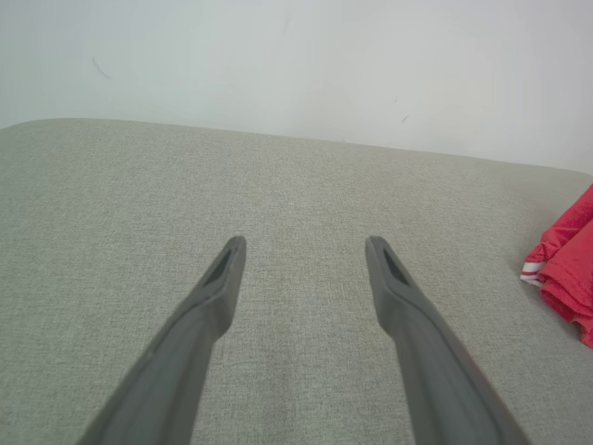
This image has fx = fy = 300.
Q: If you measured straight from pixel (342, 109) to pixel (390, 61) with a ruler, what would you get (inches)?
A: About 4.6 in.
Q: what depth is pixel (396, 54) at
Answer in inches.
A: 20.2 in from the camera.
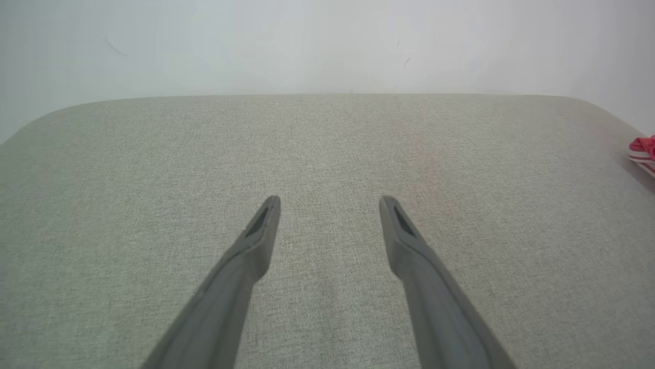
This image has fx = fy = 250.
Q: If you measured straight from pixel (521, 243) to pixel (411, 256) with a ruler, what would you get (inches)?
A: About 7.8 in.
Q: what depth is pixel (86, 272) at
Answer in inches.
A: 6.5 in from the camera.
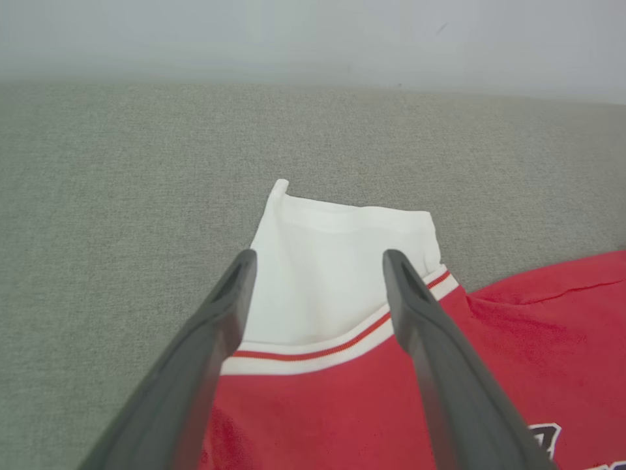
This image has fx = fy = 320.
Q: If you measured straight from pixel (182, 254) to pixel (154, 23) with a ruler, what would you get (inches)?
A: About 12.7 in.
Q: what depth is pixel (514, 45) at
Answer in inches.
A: 17.2 in from the camera.
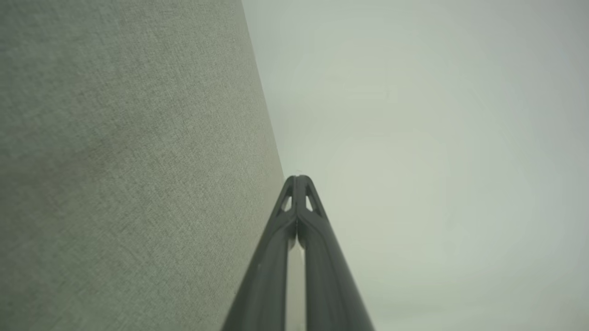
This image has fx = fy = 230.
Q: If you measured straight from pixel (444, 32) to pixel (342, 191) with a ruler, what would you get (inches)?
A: About 18.3 in.
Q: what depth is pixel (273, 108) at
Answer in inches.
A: 22.6 in from the camera.
